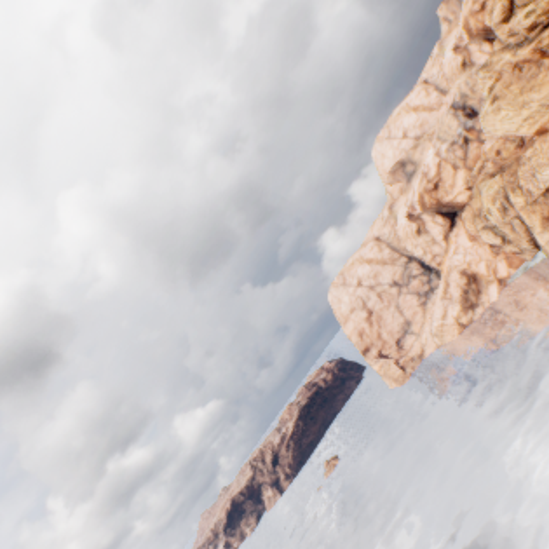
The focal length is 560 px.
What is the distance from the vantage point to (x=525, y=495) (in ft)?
192

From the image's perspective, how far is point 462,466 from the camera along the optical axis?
3011 inches

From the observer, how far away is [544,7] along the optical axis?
92.2 m

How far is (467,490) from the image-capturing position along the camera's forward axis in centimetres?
7012

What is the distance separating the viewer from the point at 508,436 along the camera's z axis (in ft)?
234

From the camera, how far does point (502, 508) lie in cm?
6057

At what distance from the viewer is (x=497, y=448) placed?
71.3 m

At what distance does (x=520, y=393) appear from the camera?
77.3 metres
